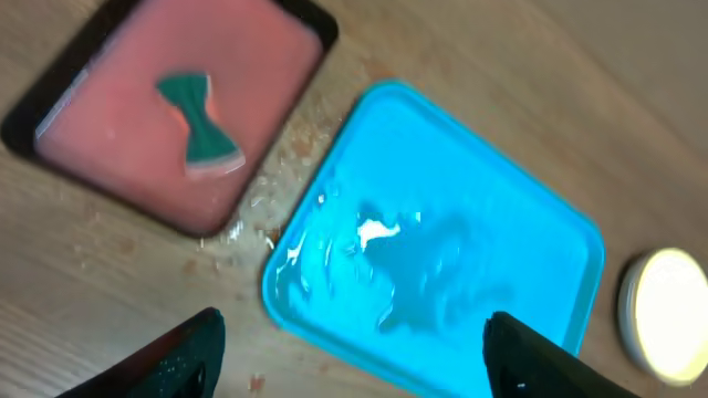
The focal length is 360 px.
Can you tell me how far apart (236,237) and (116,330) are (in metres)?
0.129

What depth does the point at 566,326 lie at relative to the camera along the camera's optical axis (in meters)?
0.485

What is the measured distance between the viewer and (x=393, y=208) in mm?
416

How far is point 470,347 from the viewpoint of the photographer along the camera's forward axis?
0.431 m

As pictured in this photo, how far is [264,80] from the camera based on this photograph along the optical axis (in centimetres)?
37.8

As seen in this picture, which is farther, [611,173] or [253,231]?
[611,173]

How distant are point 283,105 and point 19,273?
0.274 metres

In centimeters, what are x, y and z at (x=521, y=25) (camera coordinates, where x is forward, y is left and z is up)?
(52.4, -24.5, 25.7)

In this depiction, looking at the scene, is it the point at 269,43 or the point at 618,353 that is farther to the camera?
the point at 618,353

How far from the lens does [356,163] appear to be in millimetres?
408

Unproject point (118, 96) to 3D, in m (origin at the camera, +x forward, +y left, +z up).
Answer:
(0.328, 0.218, 0.095)

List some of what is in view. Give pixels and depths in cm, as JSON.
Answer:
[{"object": "green sponge", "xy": [199, 131], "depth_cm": 34.4}, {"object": "small red tray", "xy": [260, 50], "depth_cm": 37.9}]

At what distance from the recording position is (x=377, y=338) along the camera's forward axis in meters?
0.393

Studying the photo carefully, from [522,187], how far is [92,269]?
1.619ft

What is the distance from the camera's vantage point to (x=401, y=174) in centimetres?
42.5

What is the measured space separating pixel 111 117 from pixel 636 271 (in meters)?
0.683

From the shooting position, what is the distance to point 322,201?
0.389 m

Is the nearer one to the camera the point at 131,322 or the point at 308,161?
the point at 131,322
